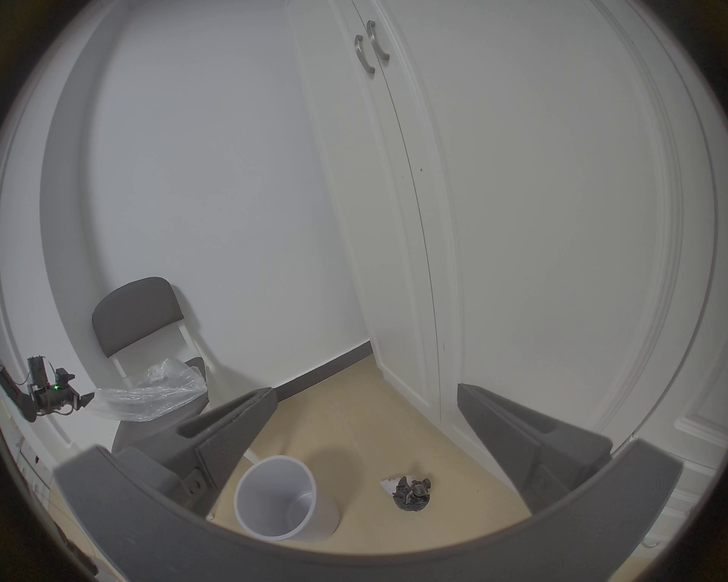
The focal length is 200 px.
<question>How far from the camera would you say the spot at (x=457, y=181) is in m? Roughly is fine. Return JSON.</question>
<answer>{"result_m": 0.23}</answer>
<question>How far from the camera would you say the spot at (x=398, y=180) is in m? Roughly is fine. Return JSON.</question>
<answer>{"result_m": 0.33}</answer>
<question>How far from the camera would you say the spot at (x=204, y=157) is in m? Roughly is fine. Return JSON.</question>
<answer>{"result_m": 0.53}</answer>
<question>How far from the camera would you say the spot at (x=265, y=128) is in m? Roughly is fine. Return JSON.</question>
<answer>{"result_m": 0.61}</answer>
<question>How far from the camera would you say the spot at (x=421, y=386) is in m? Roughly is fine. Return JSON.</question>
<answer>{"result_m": 0.56}</answer>
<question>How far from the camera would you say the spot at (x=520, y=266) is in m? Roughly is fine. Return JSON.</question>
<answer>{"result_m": 0.20}</answer>
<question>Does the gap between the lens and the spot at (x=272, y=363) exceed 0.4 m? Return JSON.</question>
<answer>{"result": true}</answer>
